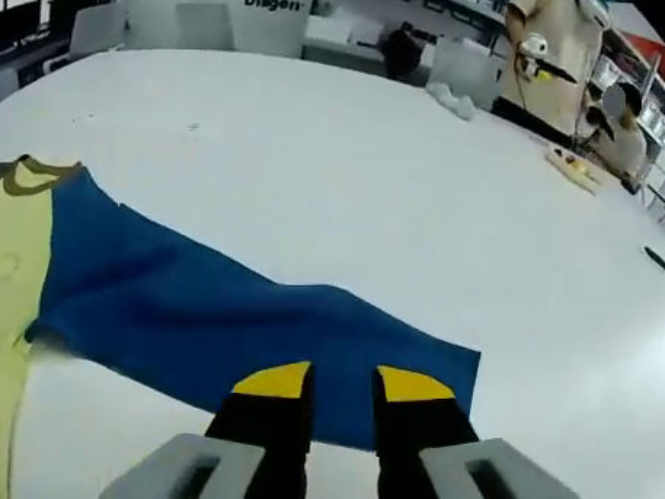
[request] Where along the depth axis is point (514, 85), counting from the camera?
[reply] About 0.835 m.
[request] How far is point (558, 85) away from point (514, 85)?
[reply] About 0.176 m.
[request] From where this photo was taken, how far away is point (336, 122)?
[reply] About 0.454 m.
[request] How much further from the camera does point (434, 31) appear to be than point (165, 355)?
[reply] About 1.776 m.
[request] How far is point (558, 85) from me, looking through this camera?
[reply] About 0.752 m.
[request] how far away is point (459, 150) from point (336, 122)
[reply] About 0.223 m.
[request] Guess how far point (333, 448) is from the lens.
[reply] About 0.143 m.
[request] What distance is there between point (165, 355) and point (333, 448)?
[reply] About 0.110 m.
